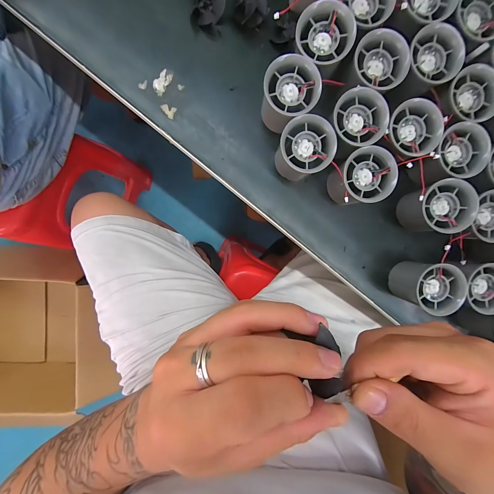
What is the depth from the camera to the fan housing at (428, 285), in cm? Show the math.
Edges: (388, 288), (467, 288)
Actual size across the view ≈ 9.3 cm
Size in the image = 467 − 388 = 79 px
Focal length ≈ 230 px
Depth = focal length × actual size ÷ size in the image = 230 × 9.3 ÷ 79 = 27.1 cm
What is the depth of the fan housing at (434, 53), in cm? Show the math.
Edges: (438, 22), (438, 85)
Actual size across the view ≈ 6.3 cm
Size in the image = 85 − 22 = 63 px
Depth = focal length × actual size ÷ size in the image = 230 × 6.3 ÷ 63 = 23.0 cm
